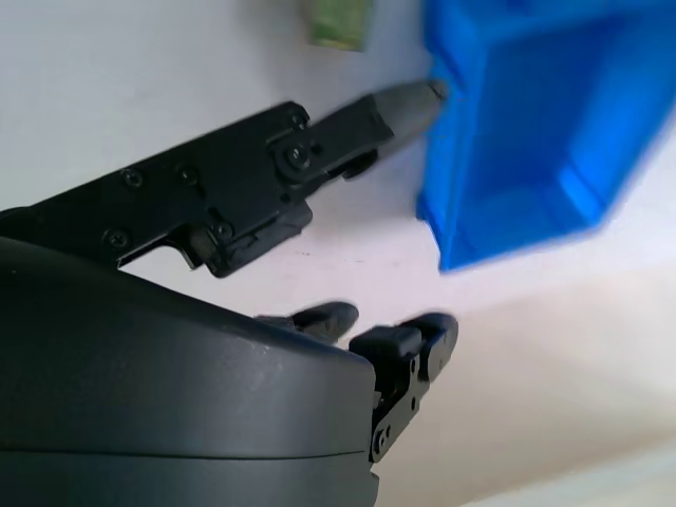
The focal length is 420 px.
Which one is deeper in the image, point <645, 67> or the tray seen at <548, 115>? tray seen at <548, 115>
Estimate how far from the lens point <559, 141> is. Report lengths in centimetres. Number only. 37.9
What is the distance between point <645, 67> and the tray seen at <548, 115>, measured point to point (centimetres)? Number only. 7.6
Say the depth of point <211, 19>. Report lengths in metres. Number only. 0.238
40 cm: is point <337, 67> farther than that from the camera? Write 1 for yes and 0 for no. 0
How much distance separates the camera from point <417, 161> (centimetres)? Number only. 34.7
